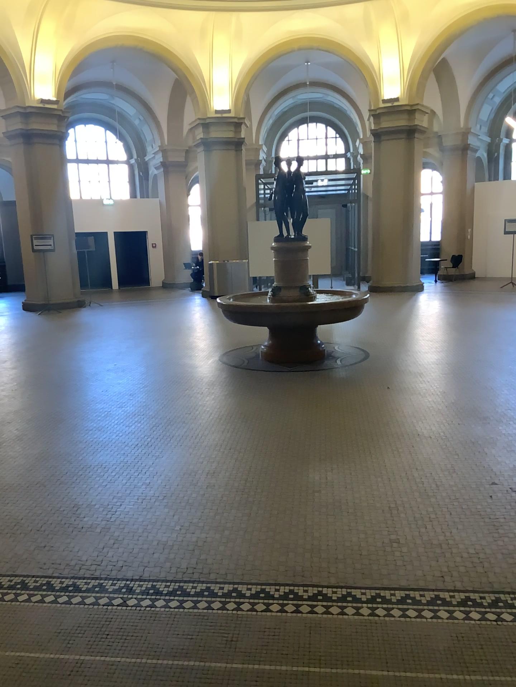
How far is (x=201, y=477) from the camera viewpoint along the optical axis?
3721 millimetres

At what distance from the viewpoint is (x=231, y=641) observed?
2.19m

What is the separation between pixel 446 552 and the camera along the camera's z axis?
2.73m

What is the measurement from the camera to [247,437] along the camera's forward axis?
4.43 meters

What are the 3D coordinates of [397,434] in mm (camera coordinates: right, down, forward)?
(1078, 757, 4363)

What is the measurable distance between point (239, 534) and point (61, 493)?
125cm

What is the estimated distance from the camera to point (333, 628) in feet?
7.38

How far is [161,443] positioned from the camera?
436 cm

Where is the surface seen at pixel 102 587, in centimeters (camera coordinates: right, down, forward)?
(-69, 113, 256)

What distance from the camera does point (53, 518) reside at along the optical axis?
3236mm

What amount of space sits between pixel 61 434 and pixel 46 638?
250cm

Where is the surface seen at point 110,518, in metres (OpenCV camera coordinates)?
(-0.83, 1.03, 3.21)

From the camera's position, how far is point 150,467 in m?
3.91

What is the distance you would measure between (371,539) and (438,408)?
90.6 inches

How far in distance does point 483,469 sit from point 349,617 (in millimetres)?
1756

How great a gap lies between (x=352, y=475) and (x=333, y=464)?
0.21m

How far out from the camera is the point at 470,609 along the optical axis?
91.5 inches
